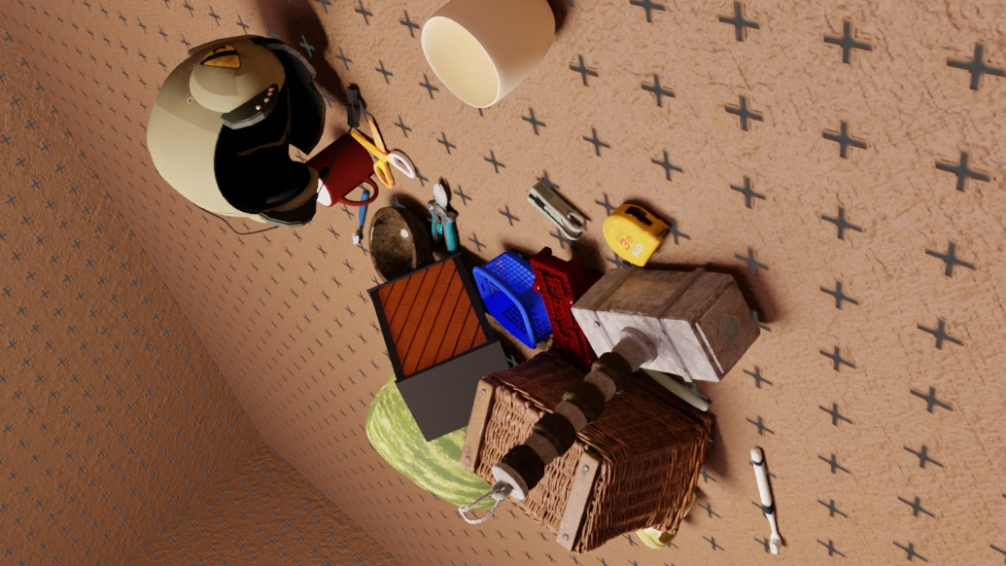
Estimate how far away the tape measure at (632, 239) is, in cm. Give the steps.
Edge pixels: (610, 213), (656, 250)
True size across the view ~ 6.1 cm
Size in the image = sqrt((656 - 610)**2 + (250 - 213)**2) = 59 px
Focal length ~ 890 px
Distance = focal length * true size / size in the image = 890 * 6.1 / 59 = 92.0 cm
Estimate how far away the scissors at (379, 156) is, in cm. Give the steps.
Edge pixels: (366, 117), (416, 175)
True size across the view ~ 10.6 cm
Size in the image = sqrt((416 - 366)**2 + (175 - 117)**2) = 77 px
Distance = focal length * true size / size in the image = 890 * 10.6 / 77 = 122.5 cm
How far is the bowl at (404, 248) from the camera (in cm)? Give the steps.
Edge pixels: (382, 207), (409, 273)
True size across the view ~ 10.3 cm
Size in the image = sqrt((409 - 382)**2 + (273 - 207)**2) = 71 px
Distance = focal length * true size / size in the image = 890 * 10.3 / 71 = 129.1 cm
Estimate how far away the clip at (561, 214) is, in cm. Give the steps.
Edge pixels: (533, 185), (582, 234)
True size across the view ~ 7.7 cm
Size in the image = sqrt((582 - 533)**2 + (234 - 185)**2) = 69 px
Distance = focal length * true size / size in the image = 890 * 7.7 / 69 = 99.3 cm
